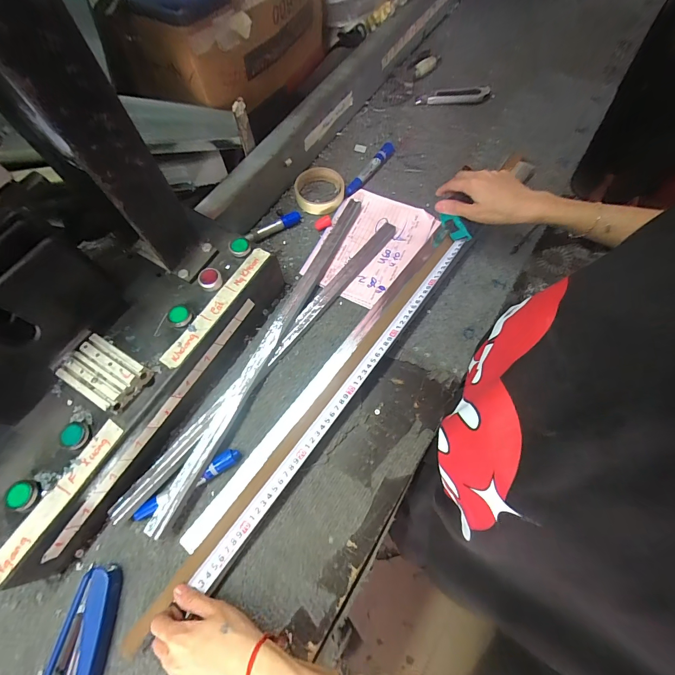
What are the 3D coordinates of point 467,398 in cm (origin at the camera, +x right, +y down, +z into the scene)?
(11.5, 5.3, 30.1)

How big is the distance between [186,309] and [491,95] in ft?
2.367

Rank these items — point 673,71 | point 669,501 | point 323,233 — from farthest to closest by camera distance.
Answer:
1. point 673,71
2. point 323,233
3. point 669,501

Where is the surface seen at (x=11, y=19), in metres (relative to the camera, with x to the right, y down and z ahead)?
(-0.208, -0.203, 0.218)

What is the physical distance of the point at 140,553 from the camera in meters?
0.404

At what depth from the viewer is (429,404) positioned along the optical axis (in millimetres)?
468

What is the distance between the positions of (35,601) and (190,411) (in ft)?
0.829

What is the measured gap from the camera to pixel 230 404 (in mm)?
445

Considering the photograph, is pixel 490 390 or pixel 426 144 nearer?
pixel 490 390

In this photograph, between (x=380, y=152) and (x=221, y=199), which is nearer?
(x=221, y=199)

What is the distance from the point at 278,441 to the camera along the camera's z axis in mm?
437

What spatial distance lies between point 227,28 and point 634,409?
60.2 cm

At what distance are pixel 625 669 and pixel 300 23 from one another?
807mm

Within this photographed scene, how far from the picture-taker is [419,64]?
0.725 meters

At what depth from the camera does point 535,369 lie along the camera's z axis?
24.3cm

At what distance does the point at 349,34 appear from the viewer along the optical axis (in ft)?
2.295

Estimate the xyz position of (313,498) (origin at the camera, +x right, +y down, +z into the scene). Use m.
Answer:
(-0.029, 0.199, 0.424)

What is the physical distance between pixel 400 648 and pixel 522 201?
4.418ft

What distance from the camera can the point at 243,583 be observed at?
391mm

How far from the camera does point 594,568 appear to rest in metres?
0.179

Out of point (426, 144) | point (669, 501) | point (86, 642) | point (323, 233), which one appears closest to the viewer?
point (669, 501)

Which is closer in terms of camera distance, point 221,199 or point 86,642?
point 86,642
